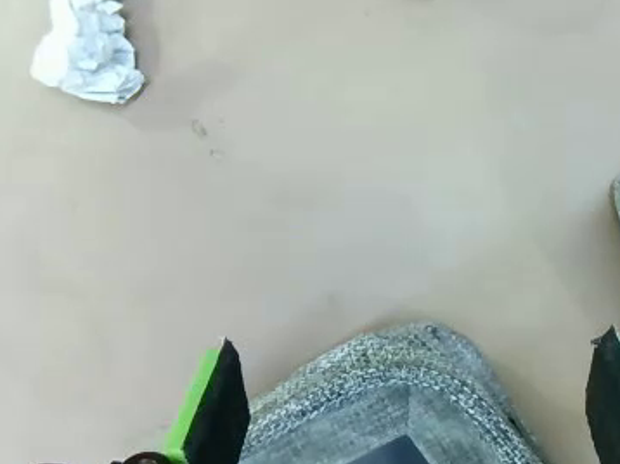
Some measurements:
As for pixel (59, 335) and pixel (411, 191), the farther away is pixel (59, 335).
The picture puts pixel (71, 336) at a depth of 0.28 meters.
Straight-line distance, pixel (572, 125) to the white paper wad seen at (92, 42): 0.20 meters.
Measured from the camera, the white paper wad seen at (92, 42) is 0.25 meters away.
